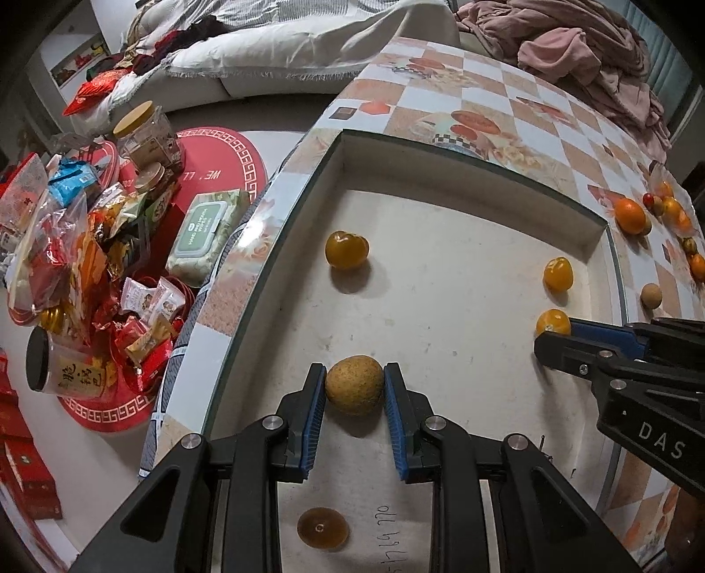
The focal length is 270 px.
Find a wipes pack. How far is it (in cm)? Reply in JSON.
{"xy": [207, 234], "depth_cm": 33.0}
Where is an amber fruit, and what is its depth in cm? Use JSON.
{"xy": [323, 528], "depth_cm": 8.7}
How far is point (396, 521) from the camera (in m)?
0.102
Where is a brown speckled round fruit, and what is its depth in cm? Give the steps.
Location: (355, 385)
Edge pixels: (354, 355), (354, 416)
Size in pixels = 416 - 355 = 61 px
True size ≈ 2.6 cm
Distance = focal length × true size / size in pixels = 270 × 2.6 / 61 = 11.5 cm
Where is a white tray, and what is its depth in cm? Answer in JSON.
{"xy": [441, 185], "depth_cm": 17.2}
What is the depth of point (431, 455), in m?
0.067
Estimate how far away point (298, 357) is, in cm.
13.6
